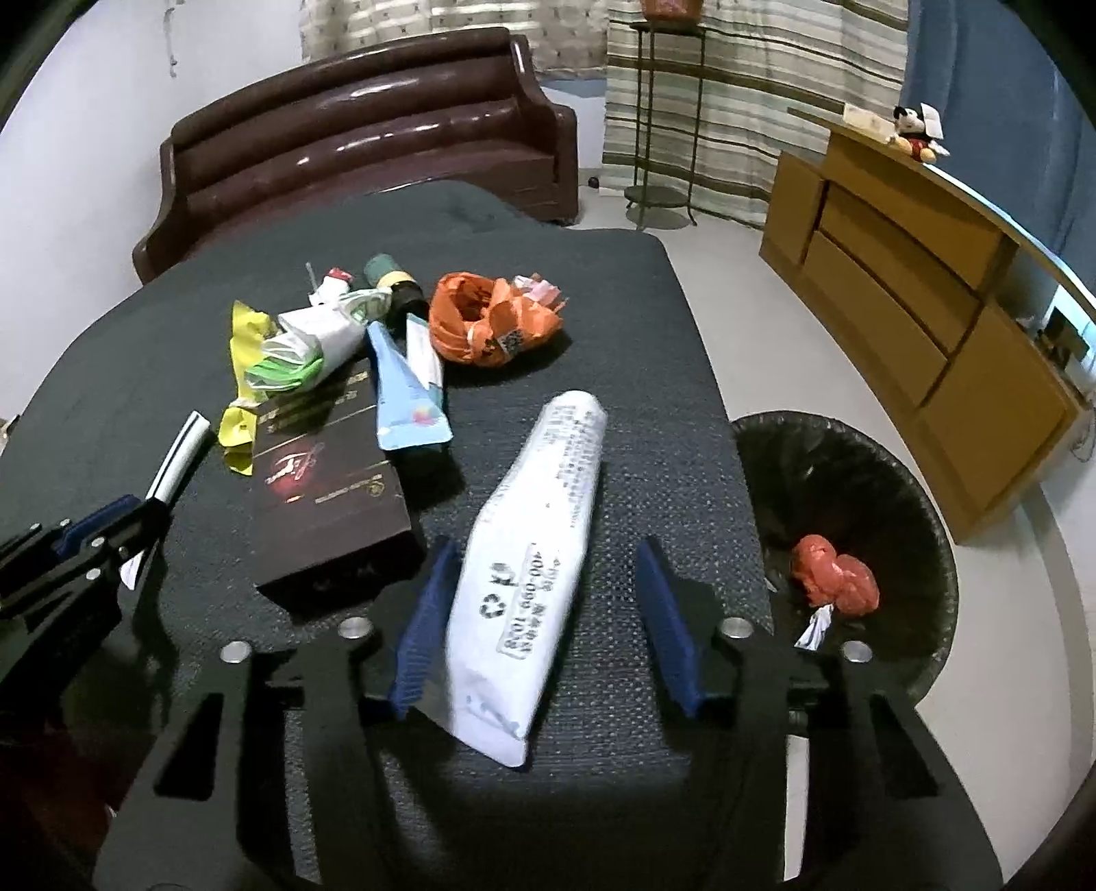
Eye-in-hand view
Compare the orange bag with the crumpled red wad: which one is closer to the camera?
The orange bag

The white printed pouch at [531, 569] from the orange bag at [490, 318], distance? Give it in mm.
96mm

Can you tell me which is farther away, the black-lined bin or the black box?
The black-lined bin

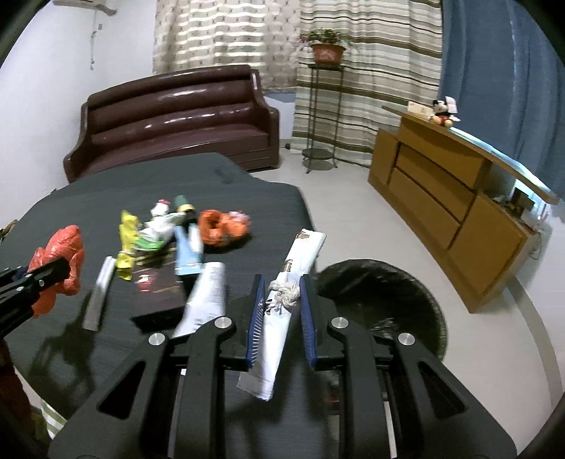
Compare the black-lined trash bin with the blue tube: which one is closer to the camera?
The blue tube

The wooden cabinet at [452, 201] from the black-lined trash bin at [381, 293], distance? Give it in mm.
817mm

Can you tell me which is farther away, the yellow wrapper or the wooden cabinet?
The wooden cabinet

